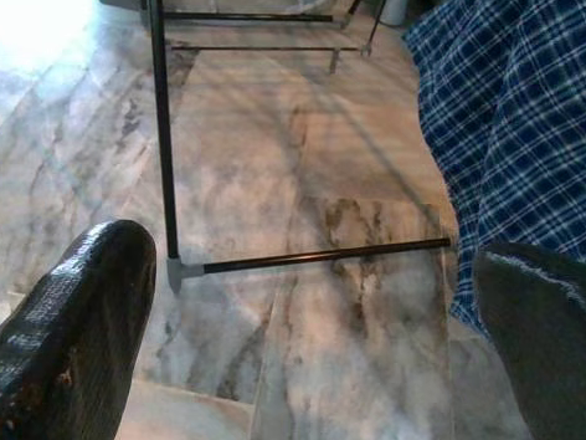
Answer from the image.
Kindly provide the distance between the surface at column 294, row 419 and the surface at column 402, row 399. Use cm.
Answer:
17.8
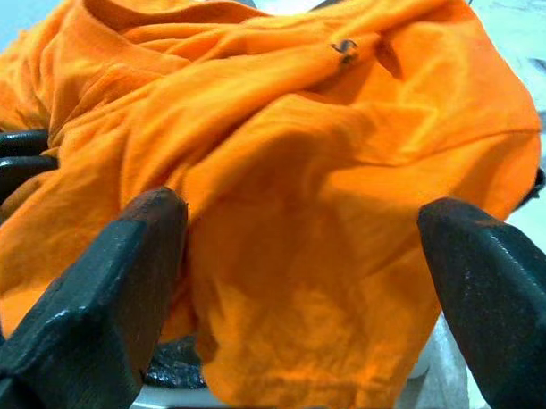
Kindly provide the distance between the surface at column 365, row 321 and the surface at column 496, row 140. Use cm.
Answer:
7.9
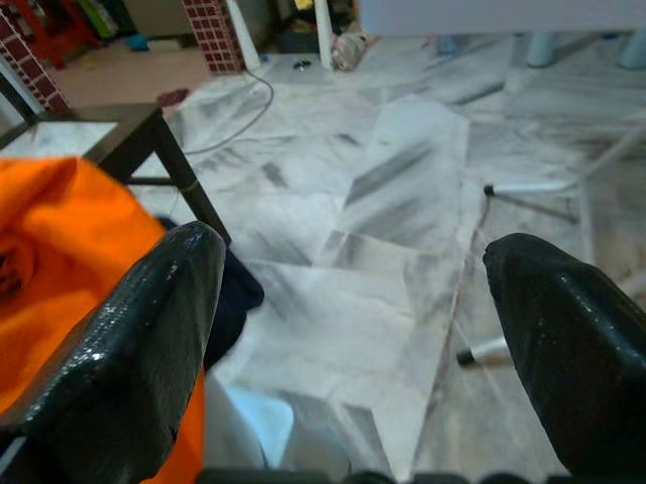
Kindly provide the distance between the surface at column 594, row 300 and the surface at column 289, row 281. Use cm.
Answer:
97.2
